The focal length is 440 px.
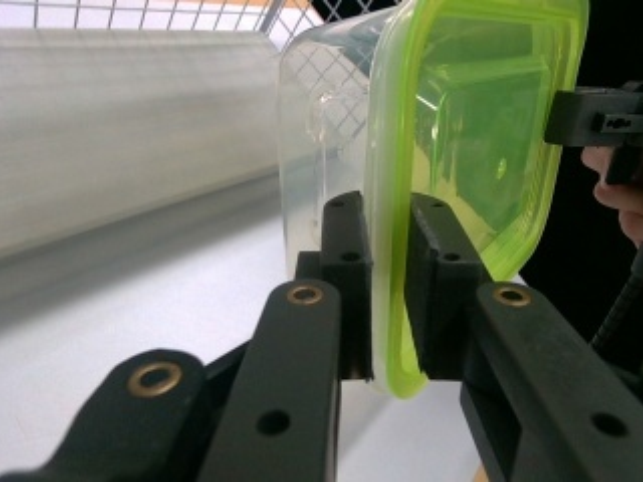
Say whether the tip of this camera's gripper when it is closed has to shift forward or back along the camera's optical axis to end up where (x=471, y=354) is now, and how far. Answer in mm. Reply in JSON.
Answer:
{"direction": "back", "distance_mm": 28}

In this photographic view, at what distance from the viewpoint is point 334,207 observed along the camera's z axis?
0.106 meters

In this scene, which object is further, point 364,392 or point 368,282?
point 364,392

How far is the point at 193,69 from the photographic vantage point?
1.259ft

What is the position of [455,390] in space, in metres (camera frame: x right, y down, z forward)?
(0.118, 0.132, 0.376)

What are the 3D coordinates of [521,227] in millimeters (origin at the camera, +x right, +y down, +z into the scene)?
(101, -7, 212)

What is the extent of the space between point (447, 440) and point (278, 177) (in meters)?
0.261

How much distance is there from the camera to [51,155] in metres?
0.280

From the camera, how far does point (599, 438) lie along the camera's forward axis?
4.5cm

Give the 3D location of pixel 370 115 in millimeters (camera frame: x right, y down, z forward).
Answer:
(11, -29, 99)

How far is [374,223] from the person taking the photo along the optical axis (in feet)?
0.344

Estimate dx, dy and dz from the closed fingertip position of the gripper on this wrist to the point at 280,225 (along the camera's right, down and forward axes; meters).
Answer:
(-0.046, -0.008, 0.255)

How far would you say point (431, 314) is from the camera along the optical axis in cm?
8.3

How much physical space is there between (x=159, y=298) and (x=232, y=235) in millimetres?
74

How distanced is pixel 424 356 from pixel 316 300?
2.8 cm

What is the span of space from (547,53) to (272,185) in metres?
0.243

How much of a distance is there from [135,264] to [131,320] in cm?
3.7

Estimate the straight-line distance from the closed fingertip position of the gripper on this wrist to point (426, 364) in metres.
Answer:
0.037

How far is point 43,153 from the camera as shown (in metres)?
0.277

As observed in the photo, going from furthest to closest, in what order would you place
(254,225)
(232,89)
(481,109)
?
(232,89)
(254,225)
(481,109)

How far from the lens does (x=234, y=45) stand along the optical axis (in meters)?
0.432

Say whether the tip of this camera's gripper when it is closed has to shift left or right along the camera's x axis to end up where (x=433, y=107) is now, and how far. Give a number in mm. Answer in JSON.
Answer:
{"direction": "right", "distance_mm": 32}

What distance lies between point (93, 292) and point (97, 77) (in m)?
0.164

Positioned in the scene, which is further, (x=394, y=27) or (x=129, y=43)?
(x=129, y=43)

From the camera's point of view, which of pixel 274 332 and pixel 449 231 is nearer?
pixel 274 332

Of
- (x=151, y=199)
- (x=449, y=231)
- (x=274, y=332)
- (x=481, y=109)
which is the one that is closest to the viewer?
(x=274, y=332)

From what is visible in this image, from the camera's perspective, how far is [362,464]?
294mm
